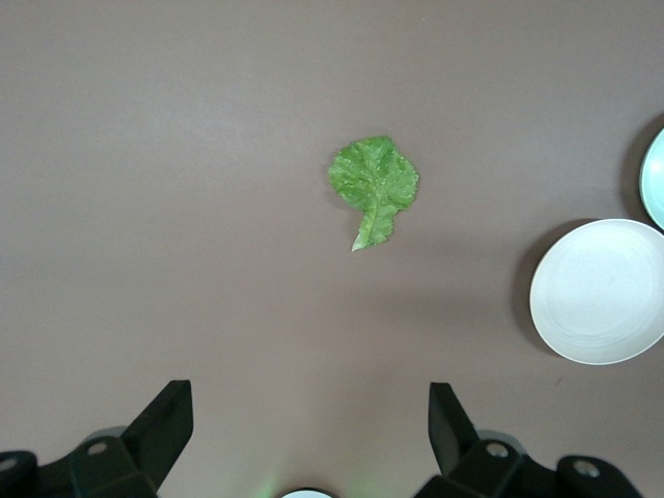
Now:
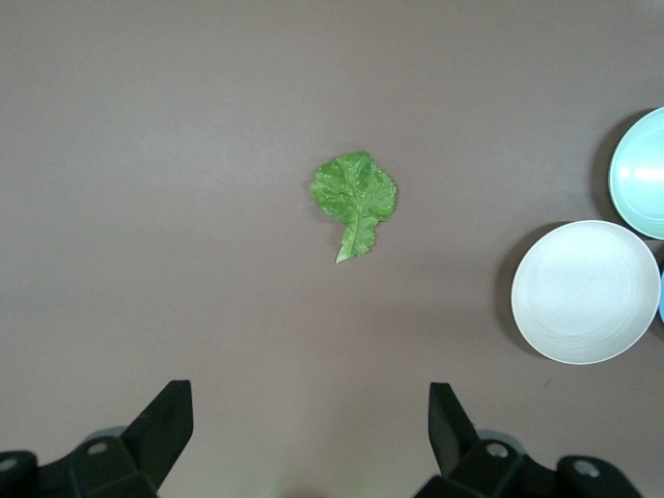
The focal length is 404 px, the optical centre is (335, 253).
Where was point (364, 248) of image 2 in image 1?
[381, 237]
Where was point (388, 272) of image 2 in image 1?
[404, 263]
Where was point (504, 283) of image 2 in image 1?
[524, 279]
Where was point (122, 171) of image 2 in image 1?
[131, 146]
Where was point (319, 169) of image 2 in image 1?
[338, 153]
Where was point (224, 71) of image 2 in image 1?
[242, 42]
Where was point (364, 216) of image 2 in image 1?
[383, 204]
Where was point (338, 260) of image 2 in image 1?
[354, 249]
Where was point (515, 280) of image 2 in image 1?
[534, 277]
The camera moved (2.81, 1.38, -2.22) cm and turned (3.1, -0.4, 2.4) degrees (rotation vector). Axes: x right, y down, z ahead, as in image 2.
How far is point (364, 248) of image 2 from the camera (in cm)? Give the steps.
Same point in image 1: (381, 237)
Lens distortion: small
With the camera's turn undone = (381, 237) rotated by (-3.1, 0.4, -2.4) degrees = (384, 257)
Disparity in x = 384 − 364 = 20 px
Pixels from centre = 384 − 335 = 49 px
Depth = (focal length × move right − pixels from centre × move ahead) ÷ disparity = (404 × 2.81 − 49 × (-2.22)) ÷ 20 = (1135.24 − (-108.78)) ÷ 20 = 1244.02 ÷ 20 = 62.2 cm
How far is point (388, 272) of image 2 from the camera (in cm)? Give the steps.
Same point in image 1: (404, 263)
Lens distortion: small
With the camera's turn undone = (404, 263) rotated by (-3.1, 0.4, -2.4) degrees = (408, 282)
Disparity in x = 408 − 388 = 20 px
Pixels from centre = 408 − 335 = 73 px
Depth = (focal length × move right − pixels from centre × move ahead) ÷ disparity = (404 × 2.81 − 73 × (-2.22)) ÷ 20 = (1135.24 − (-162.06)) ÷ 20 = 1297.3 ÷ 20 = 64.9 cm
